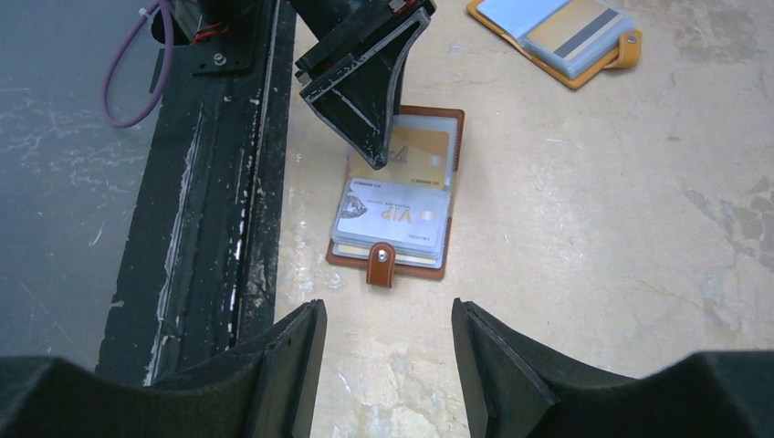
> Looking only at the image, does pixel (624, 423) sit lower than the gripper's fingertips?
Yes
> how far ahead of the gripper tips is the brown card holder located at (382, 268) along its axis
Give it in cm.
Approximately 13 cm
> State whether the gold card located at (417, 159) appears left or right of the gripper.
Right
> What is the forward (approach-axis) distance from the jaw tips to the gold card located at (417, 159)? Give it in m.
Approximately 0.22 m
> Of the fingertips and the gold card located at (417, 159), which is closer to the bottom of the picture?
The fingertips
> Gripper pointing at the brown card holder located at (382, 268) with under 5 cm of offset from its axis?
No
